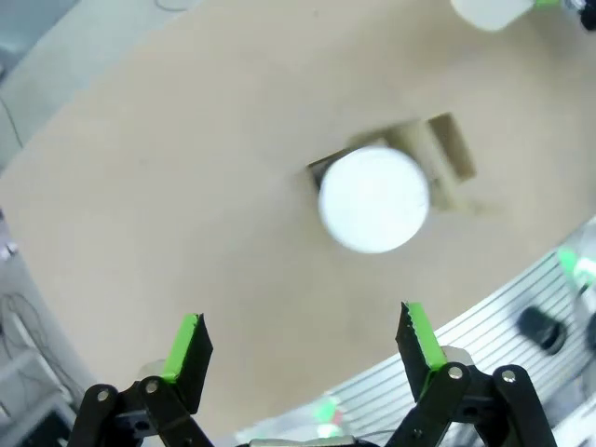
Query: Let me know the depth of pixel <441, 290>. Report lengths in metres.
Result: 0.465
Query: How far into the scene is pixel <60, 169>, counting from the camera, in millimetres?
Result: 446
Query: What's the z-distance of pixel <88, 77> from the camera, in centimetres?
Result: 131.1
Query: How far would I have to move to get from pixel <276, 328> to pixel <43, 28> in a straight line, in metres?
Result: 2.060
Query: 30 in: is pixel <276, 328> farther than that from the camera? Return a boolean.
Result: False
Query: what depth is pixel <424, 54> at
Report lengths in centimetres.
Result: 41.8
